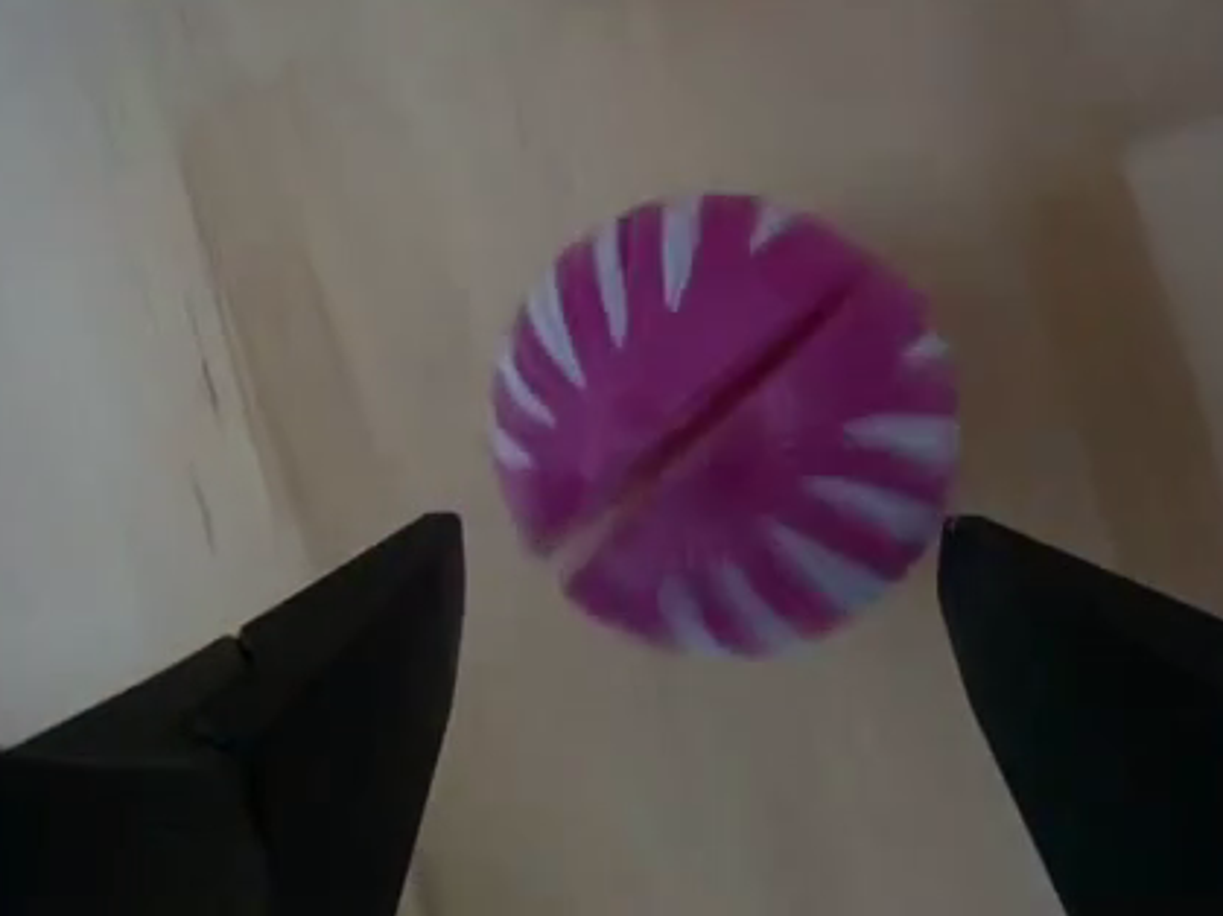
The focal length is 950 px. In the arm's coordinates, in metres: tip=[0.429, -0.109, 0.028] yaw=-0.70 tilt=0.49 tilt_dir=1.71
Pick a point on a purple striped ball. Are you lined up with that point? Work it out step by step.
Purple striped ball: at (731, 433)
Where the gripper would land: (703, 567)
Gap right in the image: about 0.006 m
Gap up in the image: about 0.017 m
Image right, in the arm's axes = (cos(yaw), sin(yaw)) = (cos(-0.70), sin(-0.70)) = (0.765, -0.644)
Image up, in the arm's axes = (-sin(yaw), cos(yaw)) = (0.644, 0.765)
Move = gap right * image right + gap up * image up = 0.006 * (0.765, -0.644) + 0.017 * (0.644, 0.765) = (0.016, 0.009) m
New position = tip + move = (0.429, -0.109) + (0.016, 0.009) = (0.445, -0.100) m
Distance to move = sqrt(0.016^2 + 0.009^2) = 0.018 m
Lined up (within 0.02 m)? 0.018 < 0.02, so yes
